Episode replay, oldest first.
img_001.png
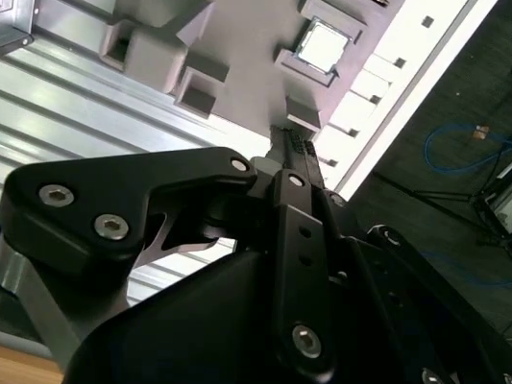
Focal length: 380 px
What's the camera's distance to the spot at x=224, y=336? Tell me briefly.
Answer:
Estimated at 6.8 cm.
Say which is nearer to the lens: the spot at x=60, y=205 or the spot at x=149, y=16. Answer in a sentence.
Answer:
It's the spot at x=60, y=205.
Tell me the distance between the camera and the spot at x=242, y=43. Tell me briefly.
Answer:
33.3 cm from the camera.
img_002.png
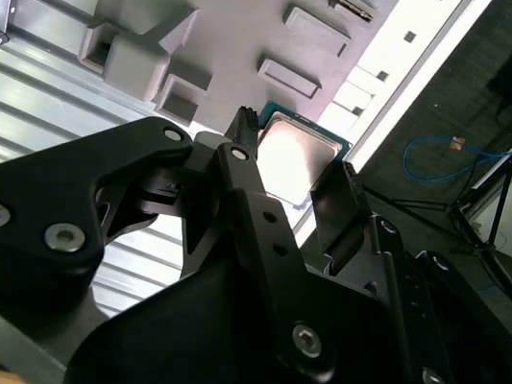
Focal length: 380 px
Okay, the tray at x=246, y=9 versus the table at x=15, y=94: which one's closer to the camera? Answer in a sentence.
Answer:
The tray sits closer.
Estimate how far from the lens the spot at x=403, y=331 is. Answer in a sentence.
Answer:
It's roughly 7.7 cm from the lens.
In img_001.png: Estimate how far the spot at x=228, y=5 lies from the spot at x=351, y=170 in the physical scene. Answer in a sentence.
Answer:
They're about 20.8 cm apart.
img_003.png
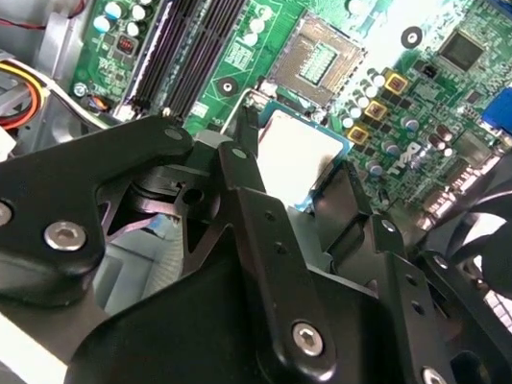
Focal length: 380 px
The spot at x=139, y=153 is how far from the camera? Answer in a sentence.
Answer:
It's roughly 9.3 cm from the lens.
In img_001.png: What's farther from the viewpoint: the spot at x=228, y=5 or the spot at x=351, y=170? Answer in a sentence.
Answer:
The spot at x=351, y=170 is further.
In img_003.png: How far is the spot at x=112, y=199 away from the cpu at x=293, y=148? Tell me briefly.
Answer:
About 7.6 cm.
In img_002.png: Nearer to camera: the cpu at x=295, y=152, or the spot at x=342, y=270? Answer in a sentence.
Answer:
That would be the spot at x=342, y=270.
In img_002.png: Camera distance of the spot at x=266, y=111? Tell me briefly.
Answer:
About 14.1 cm.
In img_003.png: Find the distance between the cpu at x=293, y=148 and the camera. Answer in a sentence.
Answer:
The cpu at x=293, y=148 sits about 14.6 cm away.
